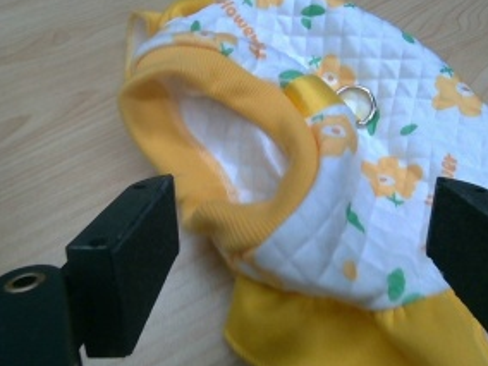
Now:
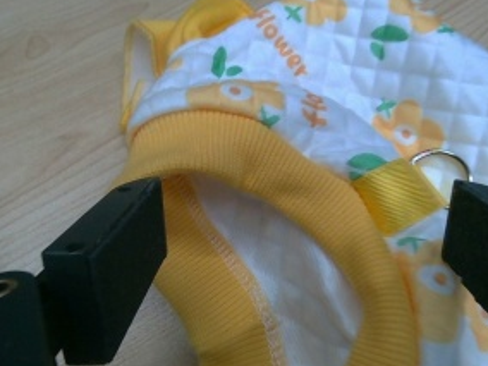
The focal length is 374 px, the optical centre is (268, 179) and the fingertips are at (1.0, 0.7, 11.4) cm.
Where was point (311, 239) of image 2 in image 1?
[256, 125]
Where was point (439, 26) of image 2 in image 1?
[345, 3]
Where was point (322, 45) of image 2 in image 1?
[268, 22]
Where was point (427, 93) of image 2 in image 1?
[340, 47]
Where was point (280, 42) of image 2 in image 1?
[238, 18]
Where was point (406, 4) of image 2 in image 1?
out of view
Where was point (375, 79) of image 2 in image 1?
[306, 43]
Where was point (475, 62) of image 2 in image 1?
[369, 23]
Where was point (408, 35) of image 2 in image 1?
[324, 10]
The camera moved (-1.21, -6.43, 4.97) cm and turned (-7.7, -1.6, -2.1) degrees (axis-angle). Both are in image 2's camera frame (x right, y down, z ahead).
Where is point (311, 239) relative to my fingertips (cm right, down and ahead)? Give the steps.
Same point in image 1: (256, 125)
Lens distortion: small
Without the rotation = (256, 125) rotated by (7.7, 1.6, 2.1) degrees = (269, 72)
Disparity in y = 72 − 239 = -167 px
Pixels from centre = 72 − 179 = -107 px
Depth = (focal length × move down − pixels from centre × move ahead) / disparity = (374 × (-6.43) − (-107) × 4.97) / (-167) = (-2404.82 − (-531.79)) / (-167) = -1873.03 / (-167) = 11.2 cm
Right of the camera = (x − centre x) × depth / focal length = (311 − 268) × 11.2 / 374 = 1.3 cm
Down from the camera = (y − centre y) × depth / focal length = (239 − 179) × 11.2 / 374 = 1.8 cm
From the fingertips = (right, down, depth) − fingertips = (1.3, 1.8, 11.2) − (1.0, 0.7, 11.4) = (0.3, 1.1, -0.2) cm
Would the fingertips close on that exact spot? yes
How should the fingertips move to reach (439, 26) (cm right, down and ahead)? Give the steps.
Same point in image 1: (345, 3)
Lens distortion: small
Without the rotation = (345, 3) rotated by (7.7, 1.6, 2.1) degrees = (370, -61)
Disparity in y = -61 − 26 = -87 px
Pixels from centre = -61 − 179 = -240 px
Depth = (focal length × move down − pixels from centre × move ahead) / disparity = (374 × (-6.43) − (-240) × 4.97) / (-87) = (-2404.82 − (-1192.8)) / (-87) = -1212.02 / (-87) = 13.9 cm
Right of the camera = (x − centre x) × depth / focal length = (439 − 268) × 13.9 / 374 = 6.4 cm
Down from the camera = (y − centre y) × depth / focal length = (26 − 179) × 13.9 / 374 = -5.7 cm
From the fingertips = (right, down, depth) − fingertips = (6.4, -5.7, 13.9) − (1.0, 0.7, 11.4) = (5.4, -6.4, 2.5) cm
Would the fingertips close on that exact spot? no
